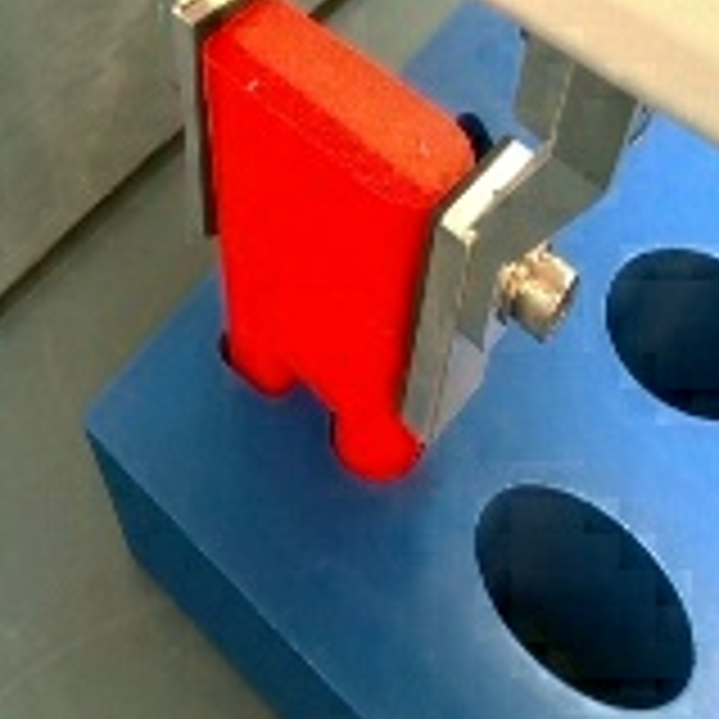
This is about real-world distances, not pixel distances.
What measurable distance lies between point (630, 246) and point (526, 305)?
96 mm

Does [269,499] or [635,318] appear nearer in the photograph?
[269,499]

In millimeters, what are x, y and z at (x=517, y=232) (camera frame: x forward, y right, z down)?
(109, 23, -14)

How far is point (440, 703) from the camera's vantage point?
0.445ft

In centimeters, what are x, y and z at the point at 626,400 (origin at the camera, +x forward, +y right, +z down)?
(17.0, 6.1, 0.7)

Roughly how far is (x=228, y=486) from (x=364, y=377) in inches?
1.61

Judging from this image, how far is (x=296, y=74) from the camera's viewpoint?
0.414 ft

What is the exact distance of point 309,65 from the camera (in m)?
0.128

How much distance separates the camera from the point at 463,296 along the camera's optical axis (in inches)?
4.56

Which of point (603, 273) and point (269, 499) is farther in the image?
point (603, 273)

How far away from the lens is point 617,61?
2.91 inches

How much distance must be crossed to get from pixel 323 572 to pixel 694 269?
4.78 inches

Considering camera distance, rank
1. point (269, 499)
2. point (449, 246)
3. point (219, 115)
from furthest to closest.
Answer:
point (269, 499) > point (219, 115) > point (449, 246)

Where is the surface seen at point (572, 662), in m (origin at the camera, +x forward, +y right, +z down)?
(0.189, 0.056, 0.060)

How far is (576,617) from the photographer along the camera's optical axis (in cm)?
18.1

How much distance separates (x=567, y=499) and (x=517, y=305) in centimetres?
5.6

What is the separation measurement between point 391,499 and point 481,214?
0.199 ft

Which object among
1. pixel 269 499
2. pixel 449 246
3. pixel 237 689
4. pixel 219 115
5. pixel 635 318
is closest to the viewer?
pixel 449 246

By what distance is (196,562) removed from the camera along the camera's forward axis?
161 millimetres

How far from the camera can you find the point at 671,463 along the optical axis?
162 millimetres

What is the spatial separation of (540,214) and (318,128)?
38 millimetres

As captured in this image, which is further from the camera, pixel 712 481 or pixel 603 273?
pixel 603 273

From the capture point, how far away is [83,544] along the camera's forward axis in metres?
0.205
